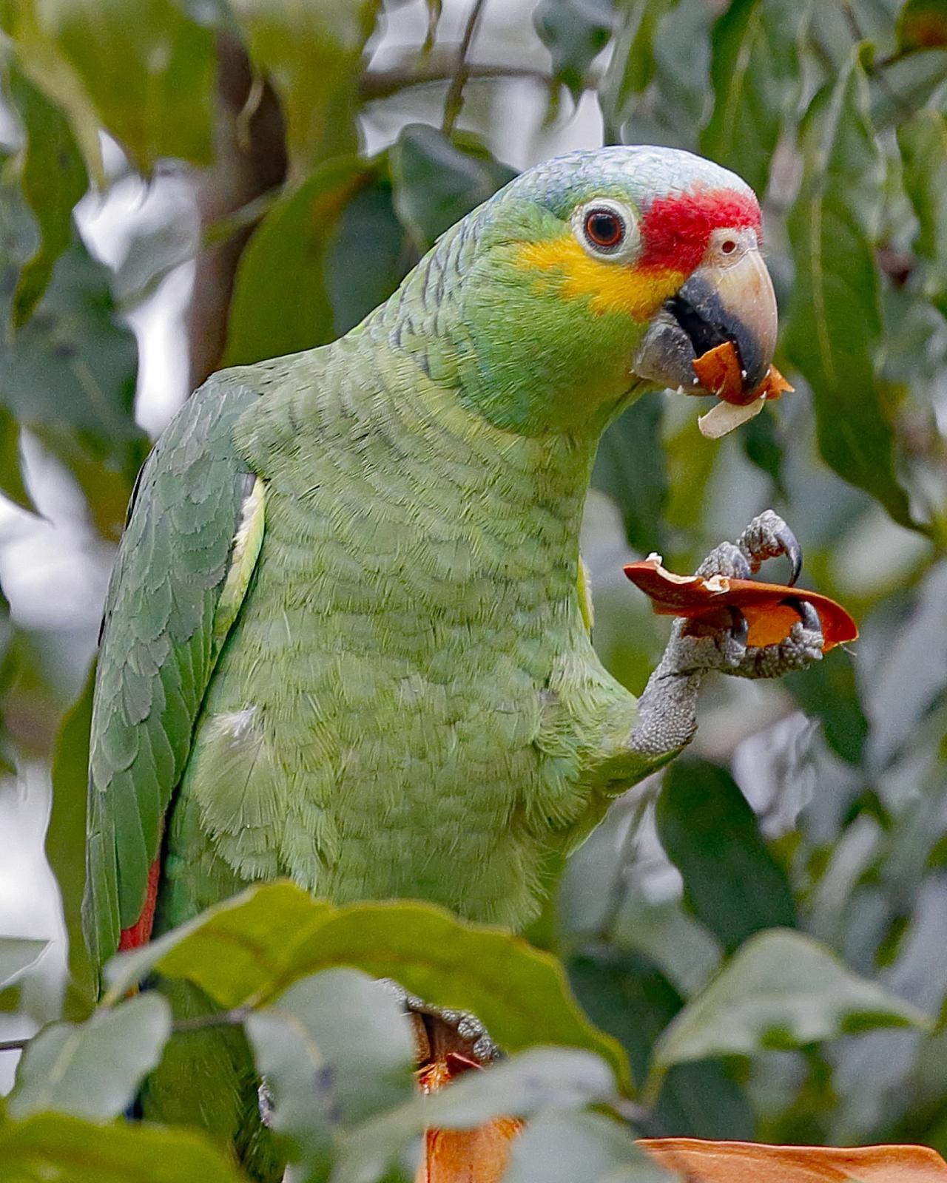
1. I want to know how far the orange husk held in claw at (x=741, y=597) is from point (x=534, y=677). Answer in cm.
6.9 centimeters
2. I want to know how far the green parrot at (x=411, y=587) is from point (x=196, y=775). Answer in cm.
7.4 centimeters
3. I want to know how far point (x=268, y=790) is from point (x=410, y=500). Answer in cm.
7.9 centimeters
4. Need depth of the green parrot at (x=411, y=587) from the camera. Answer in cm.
54.7 centimeters
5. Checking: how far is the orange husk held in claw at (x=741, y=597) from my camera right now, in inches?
20.3 inches
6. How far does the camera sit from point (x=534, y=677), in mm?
563 millimeters
